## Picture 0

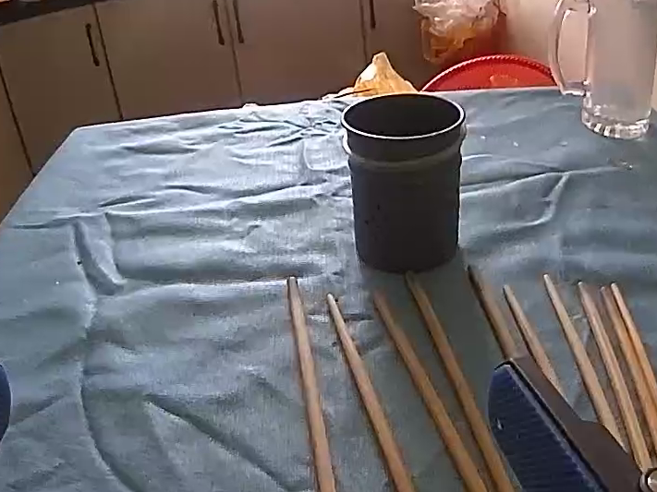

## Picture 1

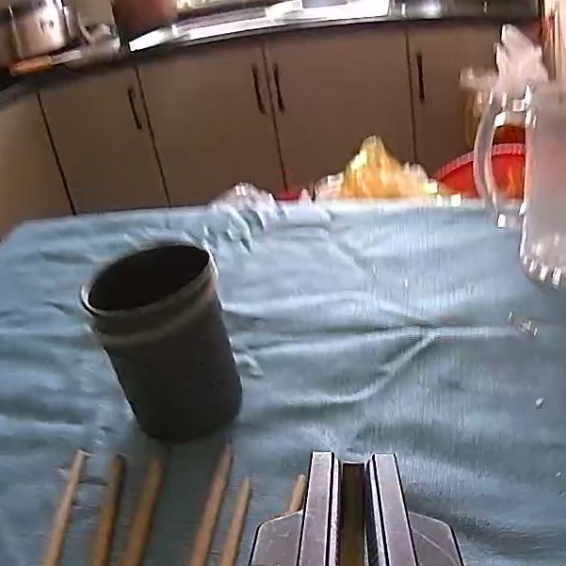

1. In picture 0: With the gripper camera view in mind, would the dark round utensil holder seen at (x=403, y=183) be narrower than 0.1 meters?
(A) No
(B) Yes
(B) Yes
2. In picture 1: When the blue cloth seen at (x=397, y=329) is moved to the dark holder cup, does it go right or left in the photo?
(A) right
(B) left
(B) left
